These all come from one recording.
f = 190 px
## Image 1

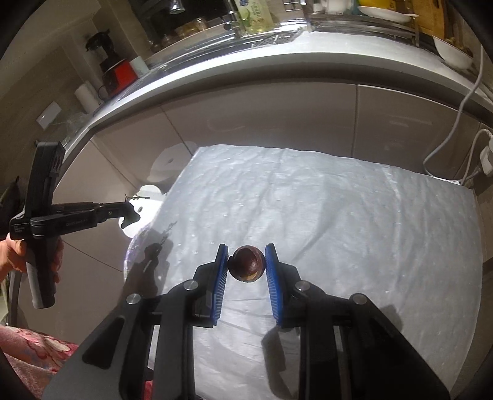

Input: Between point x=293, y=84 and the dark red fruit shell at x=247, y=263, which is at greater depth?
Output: Point x=293, y=84 is more distant.
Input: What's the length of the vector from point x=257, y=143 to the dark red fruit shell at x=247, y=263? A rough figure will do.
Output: ~0.36m
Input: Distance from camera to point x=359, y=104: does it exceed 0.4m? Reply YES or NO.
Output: NO.
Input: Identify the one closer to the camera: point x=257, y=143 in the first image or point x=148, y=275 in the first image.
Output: Point x=148, y=275 in the first image, I think.
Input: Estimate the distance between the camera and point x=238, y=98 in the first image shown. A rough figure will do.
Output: It's roughly 0.34m from the lens.
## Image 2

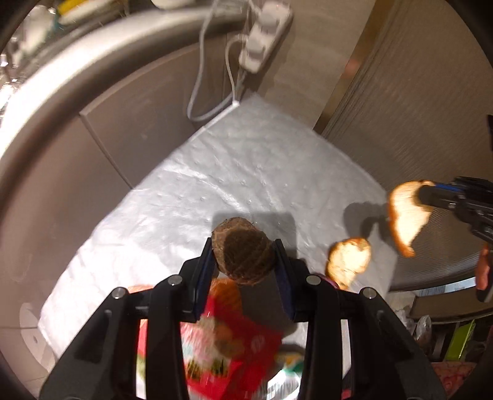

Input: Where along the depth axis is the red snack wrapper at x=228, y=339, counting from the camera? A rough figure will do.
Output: The camera is 0.13m from the red snack wrapper at x=228, y=339.
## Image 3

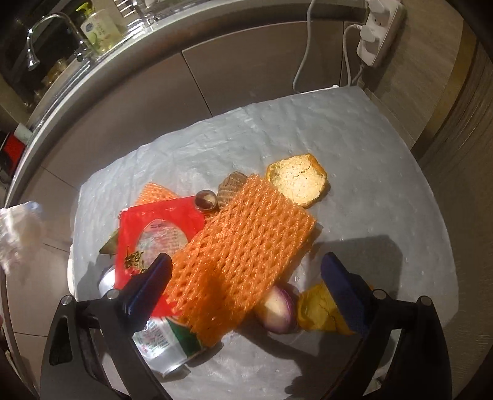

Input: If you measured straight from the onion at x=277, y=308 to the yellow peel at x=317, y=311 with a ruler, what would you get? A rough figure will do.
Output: Close to 0.03m.
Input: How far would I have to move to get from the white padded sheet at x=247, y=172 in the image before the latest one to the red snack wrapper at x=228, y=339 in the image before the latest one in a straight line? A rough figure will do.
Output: ~0.19m
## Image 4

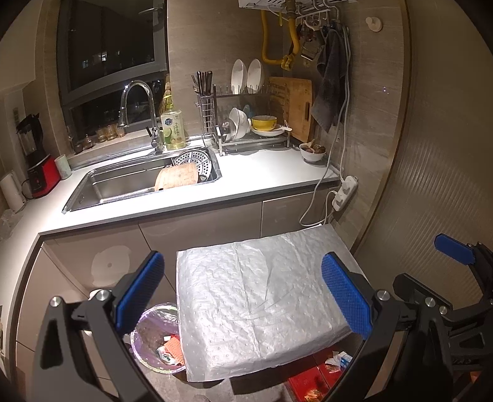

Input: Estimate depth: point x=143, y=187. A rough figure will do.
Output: Depth: 0.99m.
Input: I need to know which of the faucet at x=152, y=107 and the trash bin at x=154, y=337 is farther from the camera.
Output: The faucet is the more distant one.
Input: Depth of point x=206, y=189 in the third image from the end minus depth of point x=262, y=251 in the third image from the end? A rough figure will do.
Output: by 0.13m
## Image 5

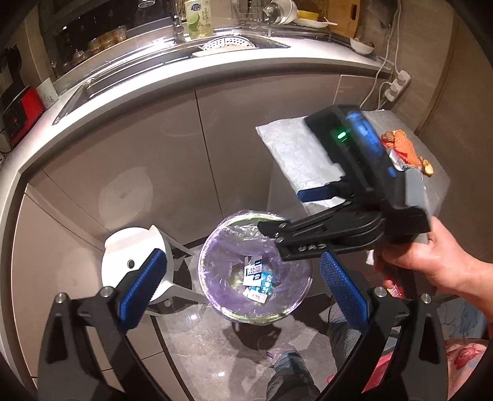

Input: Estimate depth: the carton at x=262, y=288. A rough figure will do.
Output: Approximately 0.54m.
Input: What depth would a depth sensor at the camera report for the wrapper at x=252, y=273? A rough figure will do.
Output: About 0.57m from the camera.
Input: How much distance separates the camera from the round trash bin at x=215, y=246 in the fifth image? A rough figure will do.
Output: It's 0.45m away.
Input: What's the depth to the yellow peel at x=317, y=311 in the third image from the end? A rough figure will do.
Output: 0.12m from the camera.
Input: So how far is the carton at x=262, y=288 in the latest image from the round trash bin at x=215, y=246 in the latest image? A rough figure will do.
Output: They're about 0.22m apart.
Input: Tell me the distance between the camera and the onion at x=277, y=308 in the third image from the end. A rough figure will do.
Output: 0.12m from the camera.
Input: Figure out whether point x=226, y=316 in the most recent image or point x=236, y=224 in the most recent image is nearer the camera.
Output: Point x=226, y=316 in the most recent image is in front.
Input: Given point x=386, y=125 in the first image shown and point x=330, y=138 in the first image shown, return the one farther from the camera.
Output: Looks like point x=330, y=138 in the first image shown.
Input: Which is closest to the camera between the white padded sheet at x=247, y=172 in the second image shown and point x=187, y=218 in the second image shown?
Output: Point x=187, y=218 in the second image shown is closer.
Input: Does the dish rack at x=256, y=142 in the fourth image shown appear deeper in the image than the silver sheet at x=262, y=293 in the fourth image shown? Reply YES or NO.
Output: YES.
